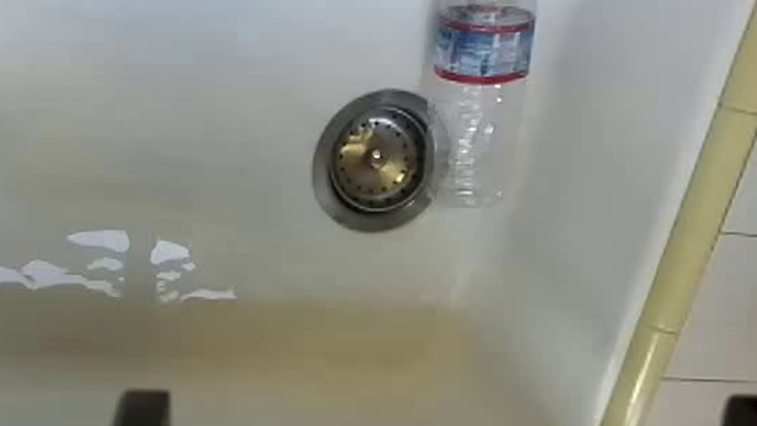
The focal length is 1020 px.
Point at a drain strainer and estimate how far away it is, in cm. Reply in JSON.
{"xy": [376, 164], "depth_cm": 77.1}
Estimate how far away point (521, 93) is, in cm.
72.7
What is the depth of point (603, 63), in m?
0.700
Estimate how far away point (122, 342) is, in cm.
78.0
